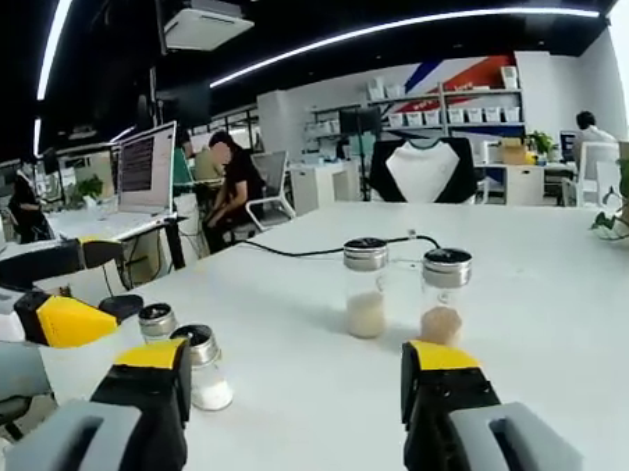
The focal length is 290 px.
For the seasoning bottle at 365,256, the width is 5 cm.
The depth of the seasoning bottle at 365,256 is 32 cm.
